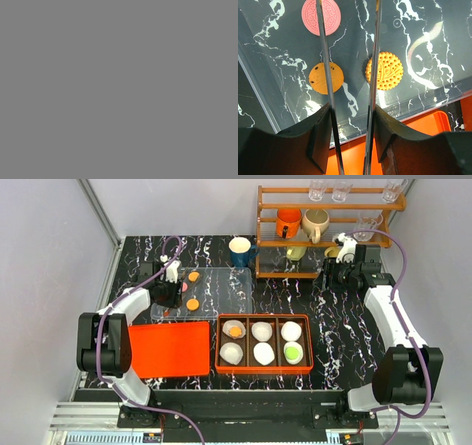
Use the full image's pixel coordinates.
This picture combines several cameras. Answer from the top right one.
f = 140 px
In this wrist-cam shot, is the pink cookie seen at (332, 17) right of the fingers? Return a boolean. false
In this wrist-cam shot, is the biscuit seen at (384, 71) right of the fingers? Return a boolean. true
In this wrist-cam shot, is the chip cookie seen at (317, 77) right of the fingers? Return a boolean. false
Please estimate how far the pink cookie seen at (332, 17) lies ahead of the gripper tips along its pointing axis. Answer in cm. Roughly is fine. 9cm
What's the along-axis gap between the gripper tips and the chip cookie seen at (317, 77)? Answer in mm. 44mm
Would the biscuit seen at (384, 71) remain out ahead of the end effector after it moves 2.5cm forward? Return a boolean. true
